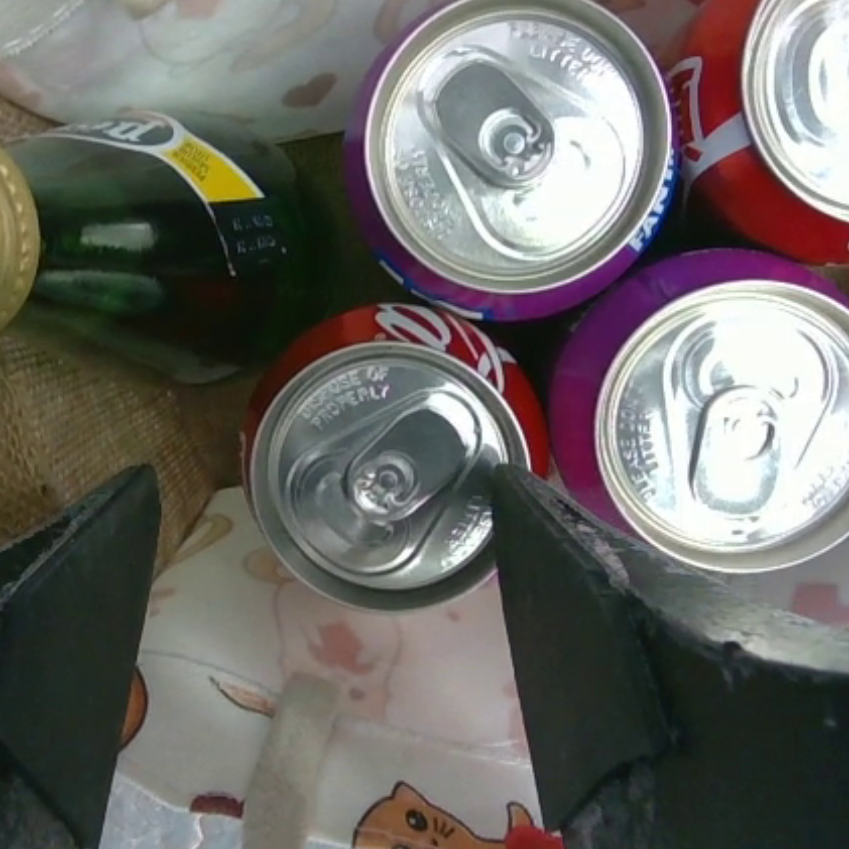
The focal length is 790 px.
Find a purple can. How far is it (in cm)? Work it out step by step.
Location: (511, 144)
Edges: (345, 154), (674, 154)
Apparent size = 674 - 345 = 329 px
Real size ≈ 6.0 cm
Distance from the camera = focal length · real size / apparent size = 790 · 6.0 / 329 = 14.4 cm
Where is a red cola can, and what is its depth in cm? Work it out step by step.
Location: (382, 426)
Edges: (315, 587), (463, 319)
Apparent size = √((463 - 315)² + (587 - 319)²) = 306 px
Real size ≈ 6.2 cm
Distance from the camera = focal length · real size / apparent size = 790 · 6.2 / 306 = 16.0 cm
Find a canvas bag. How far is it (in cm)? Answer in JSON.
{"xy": [31, 426], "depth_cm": 15.0}
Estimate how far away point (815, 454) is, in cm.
14.1
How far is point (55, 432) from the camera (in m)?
0.160
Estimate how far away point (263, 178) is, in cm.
16.7
